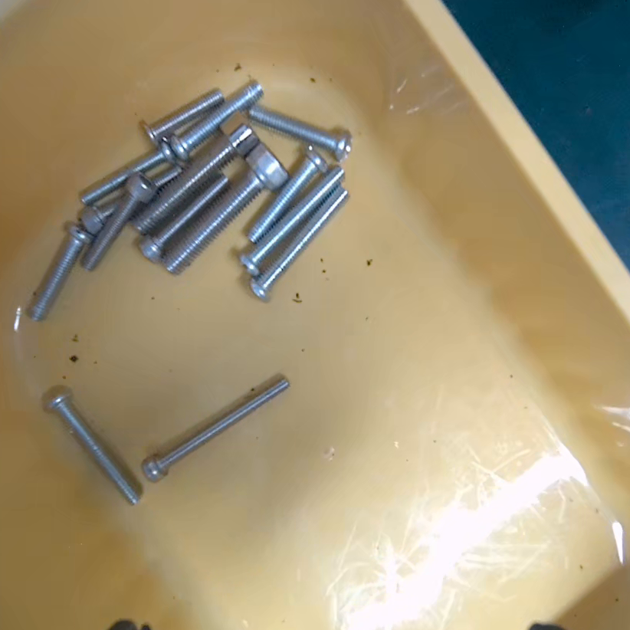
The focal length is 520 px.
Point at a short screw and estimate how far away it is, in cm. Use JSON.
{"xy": [260, 284], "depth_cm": 16.4}
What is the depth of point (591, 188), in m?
0.16
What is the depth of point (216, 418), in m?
0.17
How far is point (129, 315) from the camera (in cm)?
17.1
